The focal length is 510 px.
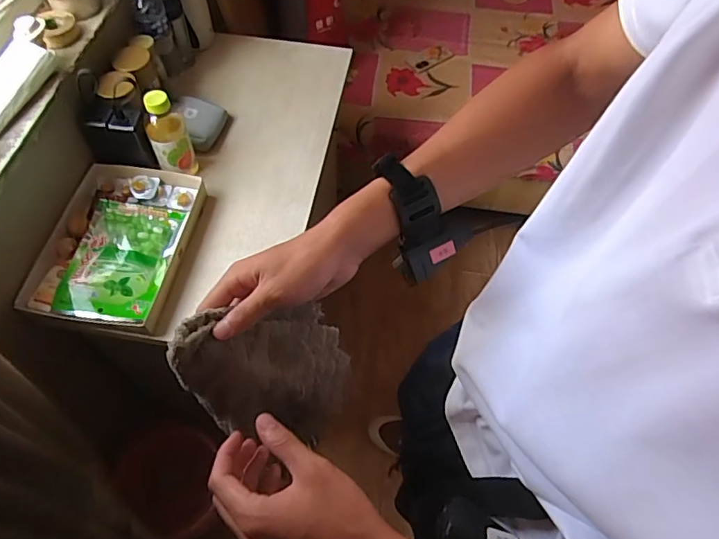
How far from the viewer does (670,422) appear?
23.3 cm

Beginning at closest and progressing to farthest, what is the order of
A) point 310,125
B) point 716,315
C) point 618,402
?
point 716,315
point 618,402
point 310,125

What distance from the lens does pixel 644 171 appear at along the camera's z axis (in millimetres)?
298

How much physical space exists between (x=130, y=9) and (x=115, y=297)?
575 mm

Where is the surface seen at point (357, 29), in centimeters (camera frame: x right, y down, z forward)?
(-0.8, -74.8, 160.4)

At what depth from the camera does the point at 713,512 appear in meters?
0.212

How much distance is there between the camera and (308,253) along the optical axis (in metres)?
0.392

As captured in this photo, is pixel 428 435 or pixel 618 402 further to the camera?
pixel 428 435

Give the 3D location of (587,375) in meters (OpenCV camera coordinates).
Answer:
(0.130, 0.060, 0.294)

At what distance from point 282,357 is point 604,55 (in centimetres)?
34.5

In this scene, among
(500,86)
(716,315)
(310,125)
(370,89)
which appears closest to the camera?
(716,315)

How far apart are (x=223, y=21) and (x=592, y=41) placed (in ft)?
3.465

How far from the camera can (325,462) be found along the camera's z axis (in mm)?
359

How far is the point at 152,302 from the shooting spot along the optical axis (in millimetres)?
786

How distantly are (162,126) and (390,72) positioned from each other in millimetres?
850

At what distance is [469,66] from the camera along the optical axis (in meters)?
1.591

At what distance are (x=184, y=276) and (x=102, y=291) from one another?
0.416 ft

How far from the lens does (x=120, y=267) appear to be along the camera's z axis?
800mm

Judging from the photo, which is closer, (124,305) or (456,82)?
(124,305)

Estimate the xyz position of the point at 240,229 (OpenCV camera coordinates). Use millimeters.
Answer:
(-215, -71, 909)

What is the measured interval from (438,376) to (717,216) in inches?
16.48

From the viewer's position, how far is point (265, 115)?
1060 millimetres

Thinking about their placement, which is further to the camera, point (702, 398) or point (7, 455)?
point (7, 455)
